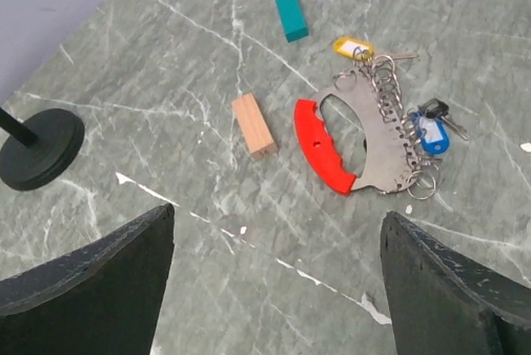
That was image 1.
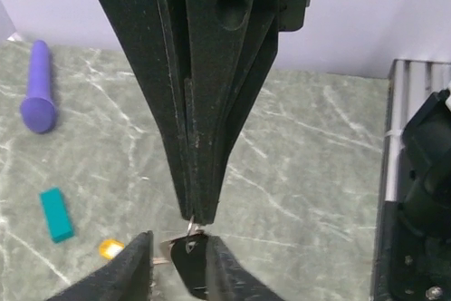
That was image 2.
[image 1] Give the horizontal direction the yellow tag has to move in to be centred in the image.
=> left
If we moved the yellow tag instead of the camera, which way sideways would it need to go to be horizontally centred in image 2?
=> right
